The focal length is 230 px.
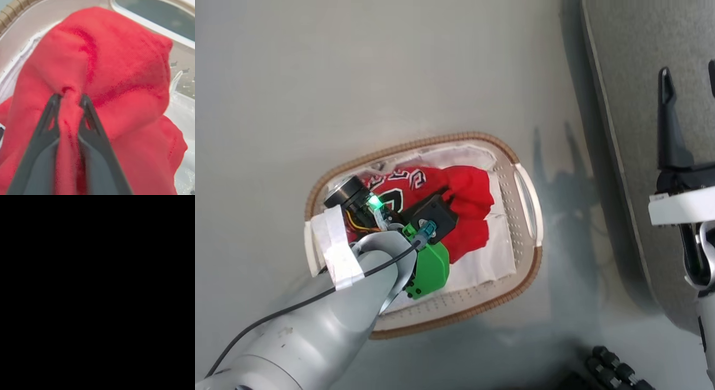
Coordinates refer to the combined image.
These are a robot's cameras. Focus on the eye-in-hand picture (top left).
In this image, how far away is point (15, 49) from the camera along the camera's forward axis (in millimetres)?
188

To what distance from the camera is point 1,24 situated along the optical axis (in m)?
0.162

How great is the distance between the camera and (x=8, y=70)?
18.9 centimetres

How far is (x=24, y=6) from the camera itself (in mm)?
168

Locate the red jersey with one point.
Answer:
(105, 49)

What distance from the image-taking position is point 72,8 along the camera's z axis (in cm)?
18.5

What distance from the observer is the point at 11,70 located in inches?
7.51
